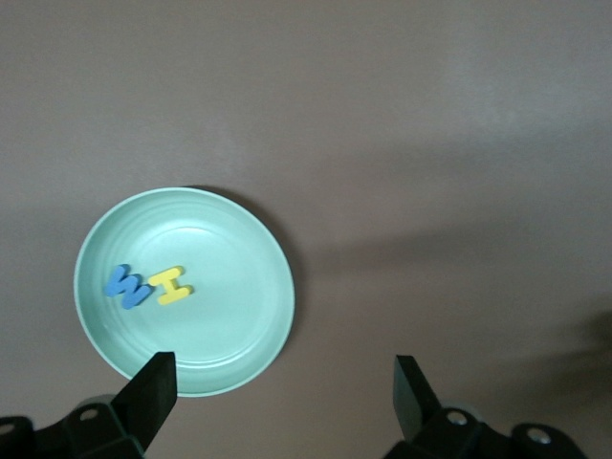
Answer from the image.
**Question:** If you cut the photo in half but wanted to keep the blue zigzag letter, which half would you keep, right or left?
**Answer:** left

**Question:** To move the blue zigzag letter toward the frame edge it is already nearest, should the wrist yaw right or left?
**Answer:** right

